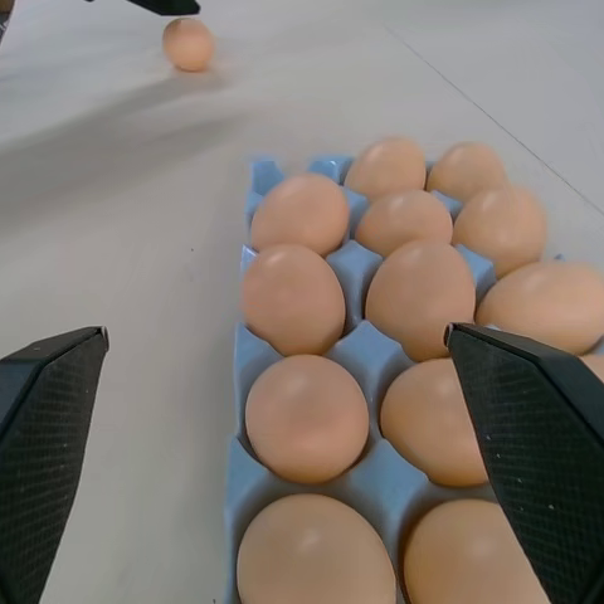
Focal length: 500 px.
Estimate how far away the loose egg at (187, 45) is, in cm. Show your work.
Actual size: about 4.1 cm
Edges: (164, 45), (214, 45)
Size in the image = 214 - 164 = 50 px
Distance from the camera = focal length * actual size / size in the image = 500 * 4.1 / 50 = 41.0 cm
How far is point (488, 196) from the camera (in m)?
0.22
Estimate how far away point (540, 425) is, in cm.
7.1
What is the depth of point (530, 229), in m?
0.21
